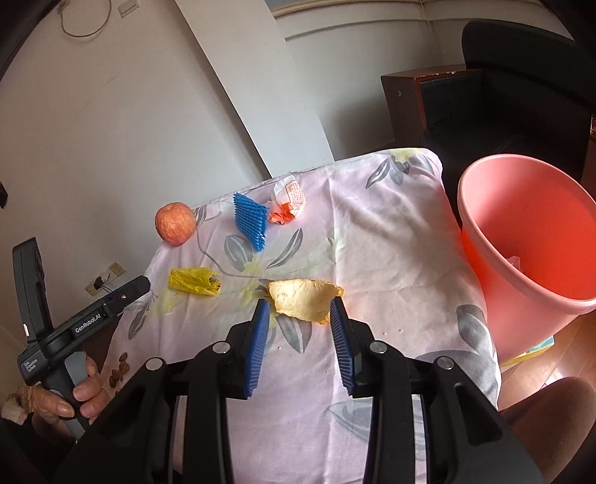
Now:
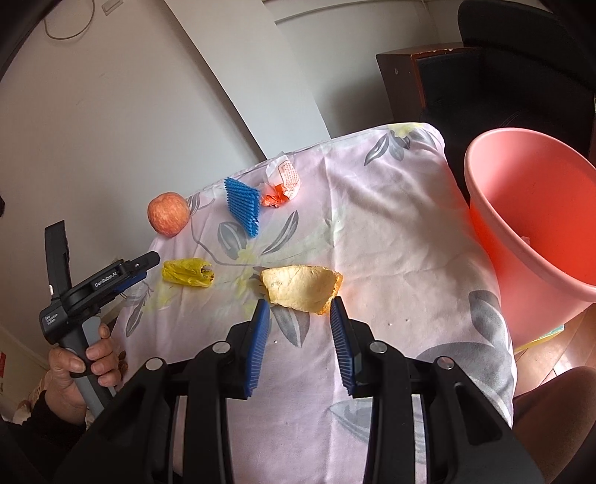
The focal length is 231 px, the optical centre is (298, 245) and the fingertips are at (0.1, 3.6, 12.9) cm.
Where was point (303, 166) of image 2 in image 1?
[308, 186]
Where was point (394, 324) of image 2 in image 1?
[388, 334]
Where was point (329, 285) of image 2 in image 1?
[330, 297]
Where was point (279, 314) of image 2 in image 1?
[283, 323]
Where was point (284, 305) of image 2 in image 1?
[288, 314]
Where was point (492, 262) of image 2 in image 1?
[479, 279]
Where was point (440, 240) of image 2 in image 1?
[432, 259]
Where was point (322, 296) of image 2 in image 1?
[324, 307]
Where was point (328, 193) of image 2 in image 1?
[331, 213]
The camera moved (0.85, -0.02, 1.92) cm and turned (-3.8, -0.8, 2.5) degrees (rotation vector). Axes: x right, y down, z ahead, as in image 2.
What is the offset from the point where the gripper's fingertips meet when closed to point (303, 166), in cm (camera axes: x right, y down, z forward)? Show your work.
In image 1: (308, 186)
Lens distortion: small
With the camera's turn undone = (308, 186) rotated by (3.8, 0.8, -2.5) degrees = (308, 169)
Parallax in x = 308 − 303 = 5 px, too small to triangulate
Depth ≈ 31.9 cm
Right of the camera ≈ 0.7 cm
Down from the camera ≈ -11.3 cm
Offset = (right, down, depth) − fingertips = (0.7, -11.3, 31.9) − (0.1, 3.6, 12.9) = (0.6, -14.9, 19.0) cm
Would the fingertips close on that exact spot? no
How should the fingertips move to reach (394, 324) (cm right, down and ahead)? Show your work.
In image 1: (388, 334)
Lens distortion: too large to triangulate
Depth ≈ 14.8 cm
Right of the camera ≈ 6.9 cm
Down from the camera ≈ 5.7 cm
Offset = (right, down, depth) − fingertips = (6.9, 5.7, 14.8) − (0.1, 3.6, 12.9) = (6.8, 2.1, 1.9) cm
Would the fingertips close on that exact spot? no
